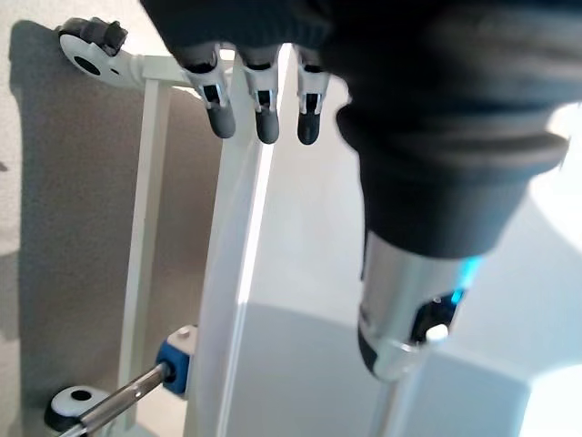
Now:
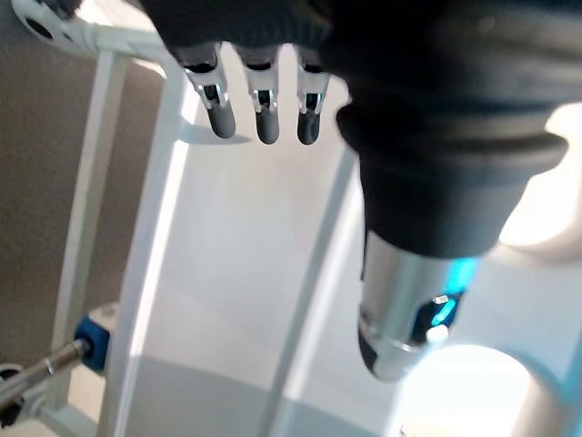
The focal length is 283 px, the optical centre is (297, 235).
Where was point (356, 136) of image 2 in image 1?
on the gripper
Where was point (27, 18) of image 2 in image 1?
[76, 57]
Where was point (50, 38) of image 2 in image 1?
[98, 74]
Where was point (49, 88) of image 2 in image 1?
[99, 121]
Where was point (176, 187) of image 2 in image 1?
[262, 215]
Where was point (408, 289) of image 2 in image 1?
on the gripper
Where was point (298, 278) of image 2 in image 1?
hidden
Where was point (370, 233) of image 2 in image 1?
on the gripper
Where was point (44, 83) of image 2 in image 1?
[94, 117]
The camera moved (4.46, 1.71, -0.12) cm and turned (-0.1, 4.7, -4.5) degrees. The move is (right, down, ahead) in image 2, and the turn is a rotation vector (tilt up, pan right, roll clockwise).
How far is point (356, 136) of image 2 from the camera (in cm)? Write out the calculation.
In image 1: it moves with the camera, so can't triangulate
Depth by eye ≈ 6.1 cm
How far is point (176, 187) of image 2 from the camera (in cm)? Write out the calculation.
In image 1: (262, 215)
Lens distortion: small
Without the rotation = (262, 215) rotated by (0.1, -4.7, 4.5) degrees = (240, 211)
Disparity in x = 240 - 176 = 64 px
Pixels from centre = 240 - 297 = -57 px
Depth = (focal length · move right - pixels from centre · move ahead) / disparity = (283 · 4.46 - (-57) · (-0.12)) / 64 = (1262.18 - 6.84) / 64 = 1255.34 / 64 = 19.6 cm
